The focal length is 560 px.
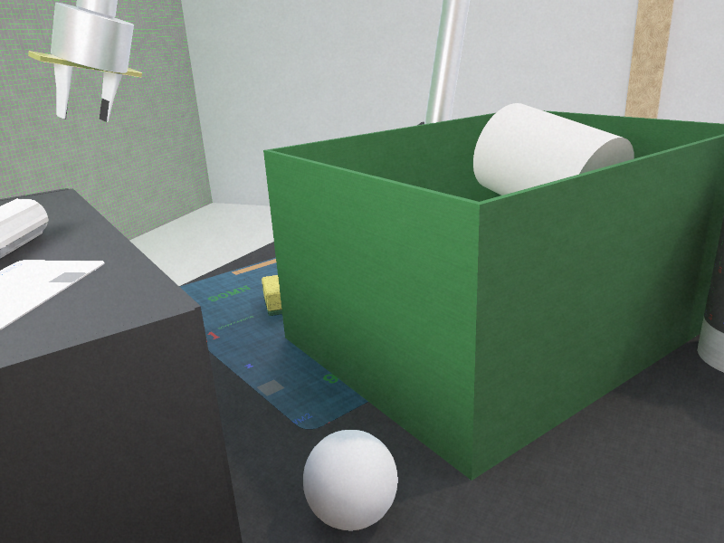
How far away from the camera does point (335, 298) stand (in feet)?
1.764

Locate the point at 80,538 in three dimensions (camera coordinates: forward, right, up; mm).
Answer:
(249, -125, -118)

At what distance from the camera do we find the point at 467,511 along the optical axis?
0.407m

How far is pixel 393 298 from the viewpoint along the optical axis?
45.8 cm

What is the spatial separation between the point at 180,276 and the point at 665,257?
8.418ft

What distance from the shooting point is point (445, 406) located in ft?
1.436

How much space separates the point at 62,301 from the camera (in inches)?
10.49

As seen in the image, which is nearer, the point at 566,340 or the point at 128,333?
the point at 128,333

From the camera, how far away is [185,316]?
24.8 centimetres

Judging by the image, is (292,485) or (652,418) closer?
(292,485)

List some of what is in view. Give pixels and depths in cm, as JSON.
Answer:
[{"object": "ball", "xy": [350, 480], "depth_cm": 36.6}, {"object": "mug", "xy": [540, 149], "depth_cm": 48.4}]

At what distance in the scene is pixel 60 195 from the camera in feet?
1.551

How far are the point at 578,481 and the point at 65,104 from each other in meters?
0.660

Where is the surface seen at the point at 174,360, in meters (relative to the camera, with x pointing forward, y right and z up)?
(0.251, -0.084, -0.040)

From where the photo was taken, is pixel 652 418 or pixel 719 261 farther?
pixel 719 261

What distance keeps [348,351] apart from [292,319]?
112 millimetres

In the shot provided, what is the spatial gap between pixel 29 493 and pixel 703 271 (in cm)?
61.0

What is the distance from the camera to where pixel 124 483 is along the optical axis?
0.254 meters
